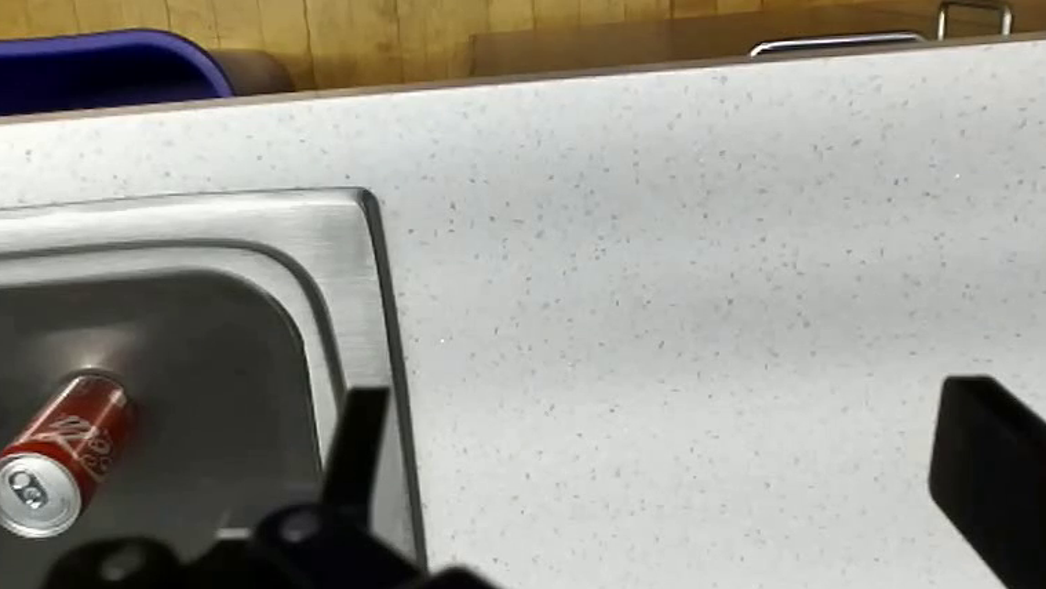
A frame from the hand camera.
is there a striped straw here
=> nope
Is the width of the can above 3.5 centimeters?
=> yep
